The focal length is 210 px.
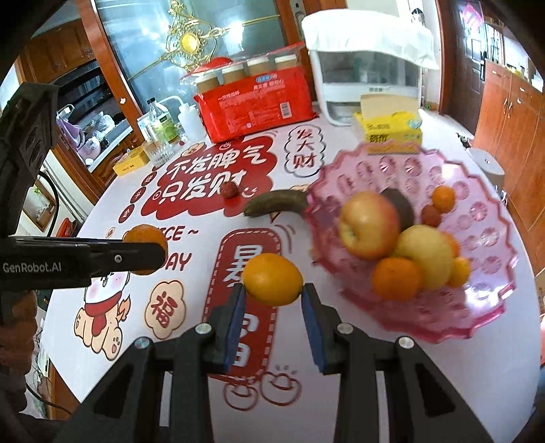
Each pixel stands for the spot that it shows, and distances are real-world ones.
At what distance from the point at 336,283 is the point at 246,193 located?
0.719 feet

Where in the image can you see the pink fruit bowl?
(477, 218)

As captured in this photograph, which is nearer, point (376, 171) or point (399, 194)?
point (399, 194)

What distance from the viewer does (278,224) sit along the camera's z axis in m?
0.300

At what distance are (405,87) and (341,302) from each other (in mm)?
466

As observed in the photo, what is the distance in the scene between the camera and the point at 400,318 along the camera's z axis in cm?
13.1

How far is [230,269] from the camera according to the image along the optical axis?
273 mm

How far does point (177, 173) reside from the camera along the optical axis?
47.8 centimetres

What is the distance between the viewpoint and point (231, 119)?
462 mm

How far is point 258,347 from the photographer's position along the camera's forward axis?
20.3 cm

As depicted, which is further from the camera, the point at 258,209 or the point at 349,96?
the point at 349,96

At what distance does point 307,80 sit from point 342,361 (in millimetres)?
581

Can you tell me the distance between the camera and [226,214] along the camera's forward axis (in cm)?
33.9

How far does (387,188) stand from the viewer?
0.242 meters

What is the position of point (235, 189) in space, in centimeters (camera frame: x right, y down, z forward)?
(-6.5, -7.8, 35.3)

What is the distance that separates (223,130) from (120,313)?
1.565 ft

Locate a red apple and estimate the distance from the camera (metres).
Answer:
(370, 229), 0.165 metres

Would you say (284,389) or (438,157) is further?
(438,157)

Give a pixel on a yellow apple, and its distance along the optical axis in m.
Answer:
(424, 255), 0.148 m

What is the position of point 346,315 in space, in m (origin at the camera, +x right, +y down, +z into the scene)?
(0.079, 0.087, 0.202)
